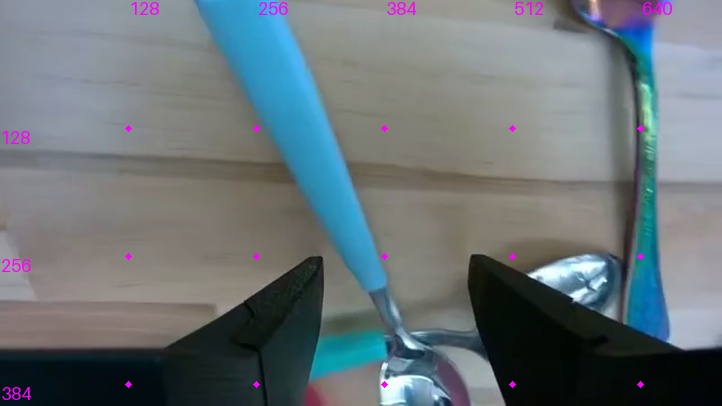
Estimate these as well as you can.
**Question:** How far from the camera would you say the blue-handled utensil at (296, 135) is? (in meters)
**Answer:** 0.083 m

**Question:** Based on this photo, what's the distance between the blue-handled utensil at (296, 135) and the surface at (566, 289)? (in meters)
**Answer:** 0.097 m

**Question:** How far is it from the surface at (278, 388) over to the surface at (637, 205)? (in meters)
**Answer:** 0.114 m

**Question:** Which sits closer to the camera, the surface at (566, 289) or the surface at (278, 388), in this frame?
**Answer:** the surface at (278, 388)

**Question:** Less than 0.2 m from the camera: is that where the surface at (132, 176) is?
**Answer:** yes

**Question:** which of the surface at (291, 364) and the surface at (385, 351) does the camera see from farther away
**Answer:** the surface at (385, 351)

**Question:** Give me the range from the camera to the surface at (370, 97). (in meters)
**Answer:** 0.091 m

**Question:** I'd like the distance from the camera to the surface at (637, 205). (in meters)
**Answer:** 0.110 m

